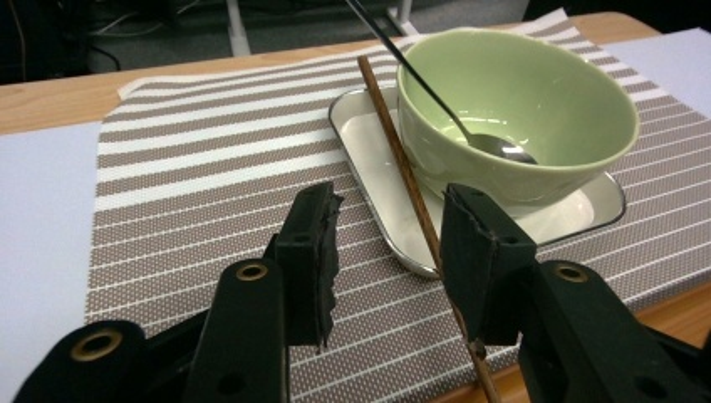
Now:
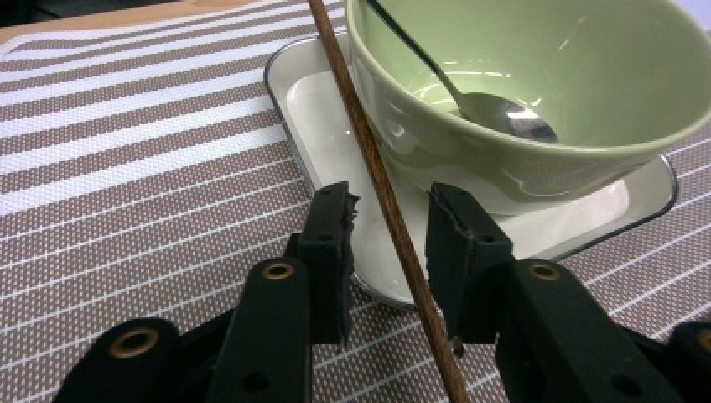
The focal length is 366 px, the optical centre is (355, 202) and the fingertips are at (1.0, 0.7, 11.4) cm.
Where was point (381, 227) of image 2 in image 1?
[412, 223]
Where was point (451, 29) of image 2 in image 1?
[464, 88]
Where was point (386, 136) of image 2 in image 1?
[419, 159]
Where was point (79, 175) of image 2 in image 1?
[170, 183]
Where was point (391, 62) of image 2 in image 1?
[422, 109]
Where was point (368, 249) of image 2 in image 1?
[401, 240]
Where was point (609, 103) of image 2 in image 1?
[574, 142]
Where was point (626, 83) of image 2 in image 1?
[585, 128]
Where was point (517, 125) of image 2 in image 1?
[509, 156]
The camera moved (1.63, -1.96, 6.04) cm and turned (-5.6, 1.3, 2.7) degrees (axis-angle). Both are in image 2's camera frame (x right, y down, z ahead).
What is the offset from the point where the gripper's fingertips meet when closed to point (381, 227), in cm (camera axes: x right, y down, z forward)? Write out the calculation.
In image 1: (412, 223)
Lens distortion: small
With the camera's turn undone = (412, 223) rotated by (5.6, -1.3, -2.7) degrees = (404, 185)
Parallax in y = 185 - 227 = -42 px
Pixels from centre = 185 - 202 = -17 px
Depth = (focal length * move down - pixels from centre * move ahead) / parallax = (366 * (-1.96) - (-17) * 6.04) / (-42) = (-717.36 - (-102.68)) / (-42) = -614.68 / (-42) = 14.6 cm
Right of the camera = (x - centre x) * depth / focal length = (381 - 355) * 14.6 / 366 = 1.0 cm
Down from the camera = (y - centre y) * depth / focal length = (227 - 202) * 14.6 / 366 = 1.0 cm
From the fingertips = (right, down, depth) - fingertips = (1.0, 1.0, 14.6) - (1.0, 0.7, 11.4) = (0.0, 0.3, 3.2) cm
Is that point where the fingertips would close? no
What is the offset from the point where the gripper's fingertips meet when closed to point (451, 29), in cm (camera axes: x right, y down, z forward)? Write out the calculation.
In image 1: (464, 88)
Lens distortion: small
With the camera's turn undone = (464, 88) rotated by (5.6, -1.3, -2.7) degrees = (452, 43)
Parallax in y = 43 - 29 = 14 px
Pixels from centre = 43 - 202 = -159 px
Depth = (focal length * move down - pixels from centre * move ahead) / parallax = (366 * (-1.96) - (-159) * 6.04) / 14 = (-717.36 - (-960.36)) / 14 = 243 / 14 = 17.4 cm
Right of the camera = (x - centre x) * depth / focal length = (451 - 355) * 17.4 / 366 = 4.6 cm
Down from the camera = (y - centre y) * depth / focal length = (29 - 202) * 17.4 / 366 = -8.2 cm
From the fingertips = (right, down, depth) - fingertips = (4.6, -8.2, 17.4) - (1.0, 0.7, 11.4) = (3.6, -8.9, 6.0) cm
Is that point where the fingertips would close? no
